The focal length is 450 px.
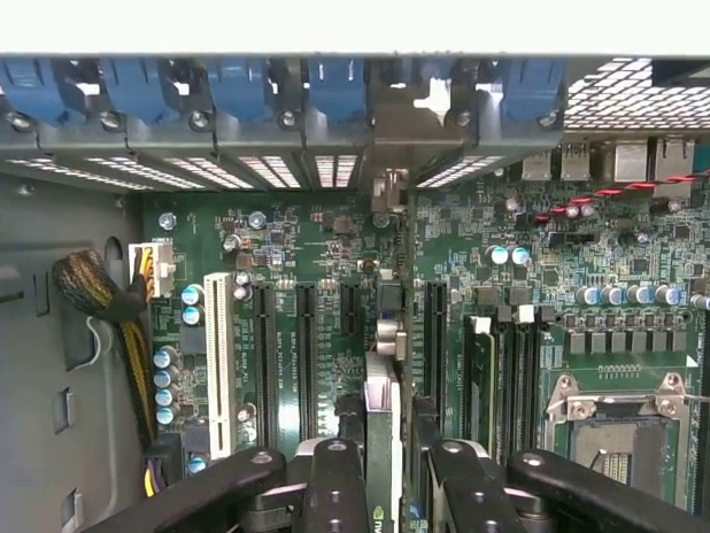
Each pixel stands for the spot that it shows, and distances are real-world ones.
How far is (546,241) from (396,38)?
0.18 meters

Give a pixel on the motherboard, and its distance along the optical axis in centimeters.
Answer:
[322, 248], 21.5 centimeters

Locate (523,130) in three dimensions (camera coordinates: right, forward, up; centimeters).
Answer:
(4.0, 10.7, 3.2)

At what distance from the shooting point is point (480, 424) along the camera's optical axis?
21.7cm

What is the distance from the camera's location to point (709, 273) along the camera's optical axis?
0.23m

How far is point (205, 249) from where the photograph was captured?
0.21 m

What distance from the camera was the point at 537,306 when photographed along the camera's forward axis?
22.1 cm

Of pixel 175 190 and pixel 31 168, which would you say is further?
pixel 175 190

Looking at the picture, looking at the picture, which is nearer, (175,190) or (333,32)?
(333,32)

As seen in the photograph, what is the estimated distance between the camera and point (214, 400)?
203mm

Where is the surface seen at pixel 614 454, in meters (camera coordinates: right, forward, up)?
(0.132, 0.227, -0.096)

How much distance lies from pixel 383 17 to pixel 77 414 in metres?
0.17

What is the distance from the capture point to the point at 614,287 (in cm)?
21.8

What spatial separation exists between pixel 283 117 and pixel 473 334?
0.14 m

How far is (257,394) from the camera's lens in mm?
215

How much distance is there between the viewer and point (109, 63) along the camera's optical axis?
0.09m

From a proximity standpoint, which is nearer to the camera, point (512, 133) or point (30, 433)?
point (512, 133)

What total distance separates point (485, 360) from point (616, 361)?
0.08 meters

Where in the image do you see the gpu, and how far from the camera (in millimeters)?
(380, 433), 144 millimeters
